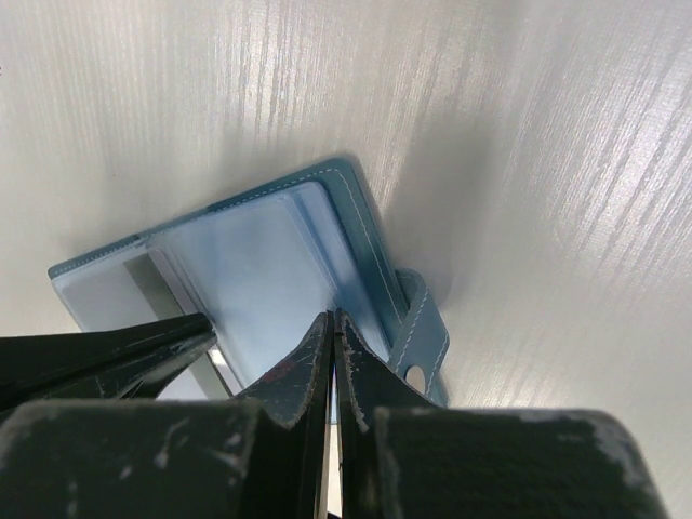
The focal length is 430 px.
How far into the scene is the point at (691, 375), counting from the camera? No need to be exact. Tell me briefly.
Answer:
Roughly 122 millimetres.
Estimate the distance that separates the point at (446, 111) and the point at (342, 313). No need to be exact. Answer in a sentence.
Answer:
That's roughly 69 millimetres.
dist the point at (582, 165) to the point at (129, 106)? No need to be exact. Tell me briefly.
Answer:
About 148 millimetres.
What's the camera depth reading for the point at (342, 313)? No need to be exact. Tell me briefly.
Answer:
Looks like 139 millimetres.
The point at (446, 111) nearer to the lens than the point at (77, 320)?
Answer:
yes
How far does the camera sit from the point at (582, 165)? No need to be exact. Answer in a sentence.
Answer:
The point at (582, 165) sits about 108 millimetres away.
